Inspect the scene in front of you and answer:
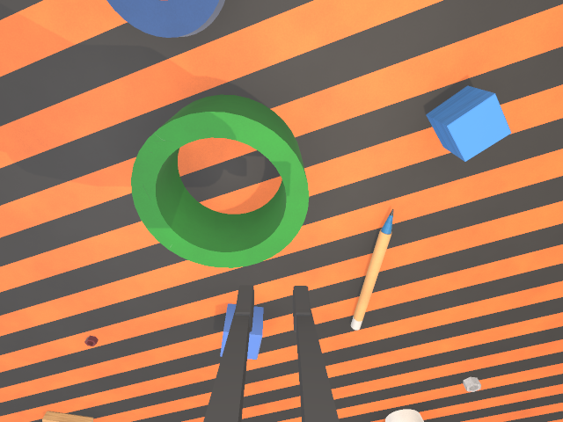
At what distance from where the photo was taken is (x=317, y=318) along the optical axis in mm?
304

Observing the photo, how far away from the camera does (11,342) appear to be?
30.9 cm

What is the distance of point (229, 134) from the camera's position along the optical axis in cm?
16.0

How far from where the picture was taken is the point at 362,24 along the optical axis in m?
0.178

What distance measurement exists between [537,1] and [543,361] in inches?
14.85

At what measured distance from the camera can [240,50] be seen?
0.600 feet

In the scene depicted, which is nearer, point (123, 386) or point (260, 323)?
point (260, 323)

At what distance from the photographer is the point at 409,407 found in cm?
39.5

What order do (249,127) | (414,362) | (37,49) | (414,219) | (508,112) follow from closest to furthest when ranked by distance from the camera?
1. (249,127)
2. (37,49)
3. (508,112)
4. (414,219)
5. (414,362)

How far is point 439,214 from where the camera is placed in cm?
24.6

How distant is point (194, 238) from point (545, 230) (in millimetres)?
285

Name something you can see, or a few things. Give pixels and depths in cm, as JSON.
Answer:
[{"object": "nut", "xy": [91, 340], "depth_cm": 30.4}, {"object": "cube", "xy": [469, 122], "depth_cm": 17.9}, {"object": "pen", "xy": [372, 272], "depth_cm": 26.3}]

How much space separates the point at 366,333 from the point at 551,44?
275 millimetres

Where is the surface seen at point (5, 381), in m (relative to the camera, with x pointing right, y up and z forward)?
(-0.309, -0.190, 0.342)

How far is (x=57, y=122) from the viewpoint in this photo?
201mm

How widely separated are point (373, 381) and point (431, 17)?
0.368 meters

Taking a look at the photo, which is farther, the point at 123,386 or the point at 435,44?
the point at 123,386

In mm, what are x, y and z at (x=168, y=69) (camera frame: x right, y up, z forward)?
(-69, 86, 187)
